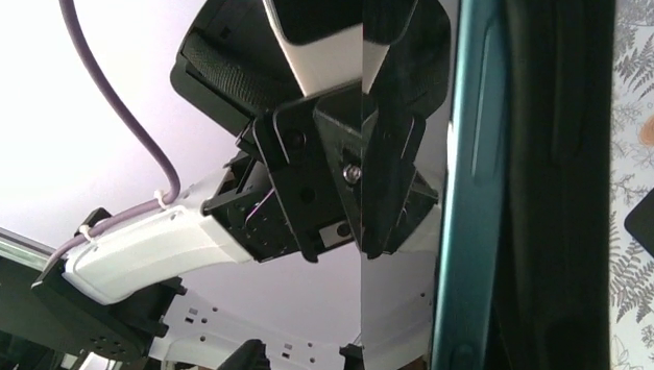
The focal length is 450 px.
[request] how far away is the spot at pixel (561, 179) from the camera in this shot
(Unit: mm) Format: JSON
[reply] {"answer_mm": 53}
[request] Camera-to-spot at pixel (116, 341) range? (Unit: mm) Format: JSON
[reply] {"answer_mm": 424}
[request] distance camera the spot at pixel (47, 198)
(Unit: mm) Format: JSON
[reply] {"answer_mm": 760}
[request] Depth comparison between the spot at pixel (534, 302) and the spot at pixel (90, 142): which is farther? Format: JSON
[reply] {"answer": "spot at pixel (90, 142)"}
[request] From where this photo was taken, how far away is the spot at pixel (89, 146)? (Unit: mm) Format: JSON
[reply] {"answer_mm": 721}
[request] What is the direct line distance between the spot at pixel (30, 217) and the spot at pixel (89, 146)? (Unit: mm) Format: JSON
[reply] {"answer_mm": 179}
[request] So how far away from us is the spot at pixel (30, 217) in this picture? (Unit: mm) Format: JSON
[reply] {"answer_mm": 775}
